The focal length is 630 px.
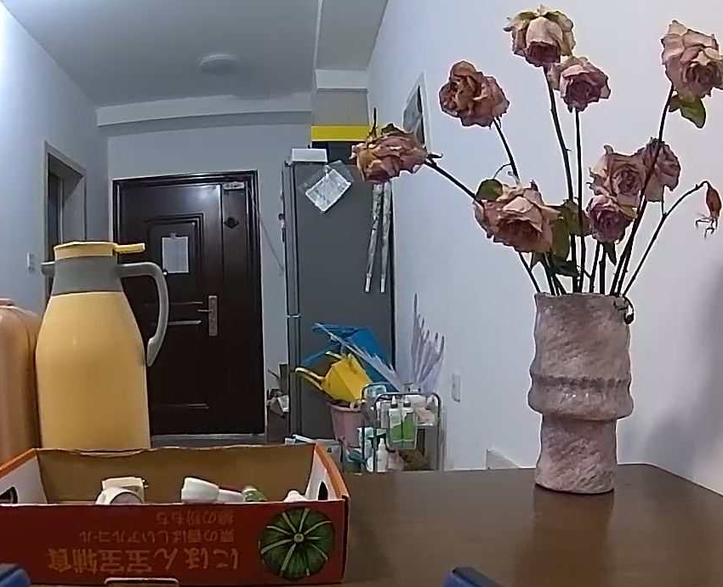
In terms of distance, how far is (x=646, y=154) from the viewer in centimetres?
67.2

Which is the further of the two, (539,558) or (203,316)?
(203,316)

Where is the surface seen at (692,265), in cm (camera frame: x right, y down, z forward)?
(47.2, -6.0, 81.3)

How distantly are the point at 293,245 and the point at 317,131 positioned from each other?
0.719m

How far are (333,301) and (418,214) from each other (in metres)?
0.818

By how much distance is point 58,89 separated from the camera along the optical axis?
371.6 centimetres

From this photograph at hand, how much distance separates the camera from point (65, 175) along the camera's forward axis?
400.0 cm

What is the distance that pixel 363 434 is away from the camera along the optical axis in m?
2.611

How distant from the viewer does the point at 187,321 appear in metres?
4.846

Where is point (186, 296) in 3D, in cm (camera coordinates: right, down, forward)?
(-136.2, 0.7, 485.8)

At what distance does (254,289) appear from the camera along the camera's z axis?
16.164 ft

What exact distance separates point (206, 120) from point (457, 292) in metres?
3.472

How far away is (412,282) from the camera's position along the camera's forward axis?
2891 mm

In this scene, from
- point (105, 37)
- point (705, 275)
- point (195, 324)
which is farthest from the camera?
point (195, 324)

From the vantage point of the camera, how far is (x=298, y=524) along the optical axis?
1.478 feet

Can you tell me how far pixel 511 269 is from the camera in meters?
1.621

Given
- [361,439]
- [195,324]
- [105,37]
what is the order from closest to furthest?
[361,439], [105,37], [195,324]

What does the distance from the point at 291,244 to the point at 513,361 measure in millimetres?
1909

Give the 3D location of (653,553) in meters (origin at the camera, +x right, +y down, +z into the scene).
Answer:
(0.284, 0.222, 0.512)

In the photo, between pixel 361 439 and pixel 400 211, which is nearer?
pixel 361 439

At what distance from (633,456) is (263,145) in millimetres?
4448

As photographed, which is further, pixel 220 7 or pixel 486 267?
pixel 220 7

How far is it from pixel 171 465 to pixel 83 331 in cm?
19.0
